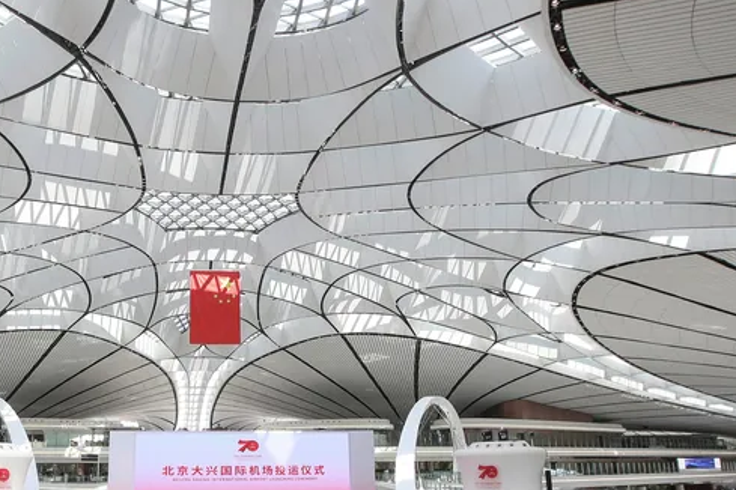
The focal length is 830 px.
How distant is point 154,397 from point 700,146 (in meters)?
53.3

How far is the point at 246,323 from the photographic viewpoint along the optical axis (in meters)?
45.7

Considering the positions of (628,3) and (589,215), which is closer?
(628,3)

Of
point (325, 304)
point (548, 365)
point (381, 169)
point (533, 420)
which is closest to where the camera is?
point (381, 169)

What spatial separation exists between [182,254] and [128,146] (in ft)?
50.0

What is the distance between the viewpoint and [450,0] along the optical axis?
13045mm

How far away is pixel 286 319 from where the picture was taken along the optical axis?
151ft

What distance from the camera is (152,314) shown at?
43195 mm

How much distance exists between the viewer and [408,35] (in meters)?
13.4

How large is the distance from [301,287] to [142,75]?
84.2ft

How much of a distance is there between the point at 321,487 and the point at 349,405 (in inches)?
1401

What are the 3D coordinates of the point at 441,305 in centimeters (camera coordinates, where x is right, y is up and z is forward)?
(341, -299, 4076)

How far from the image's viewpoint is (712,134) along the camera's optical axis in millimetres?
15004

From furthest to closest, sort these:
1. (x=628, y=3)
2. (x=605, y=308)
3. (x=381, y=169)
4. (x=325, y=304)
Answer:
(x=325, y=304) > (x=605, y=308) > (x=381, y=169) > (x=628, y=3)

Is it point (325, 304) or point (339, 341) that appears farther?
point (339, 341)

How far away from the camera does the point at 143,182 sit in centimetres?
2120

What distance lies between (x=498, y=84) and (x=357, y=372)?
4217 cm

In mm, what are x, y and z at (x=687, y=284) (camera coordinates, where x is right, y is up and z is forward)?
(9548, -1264, 26768)

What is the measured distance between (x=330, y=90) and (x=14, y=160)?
7.71 m

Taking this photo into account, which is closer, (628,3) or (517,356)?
(628,3)

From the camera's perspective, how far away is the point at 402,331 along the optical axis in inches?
1855

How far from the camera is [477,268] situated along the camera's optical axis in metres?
32.2

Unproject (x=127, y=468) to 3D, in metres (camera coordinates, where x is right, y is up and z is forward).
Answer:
(-9.29, -8.63, 30.55)
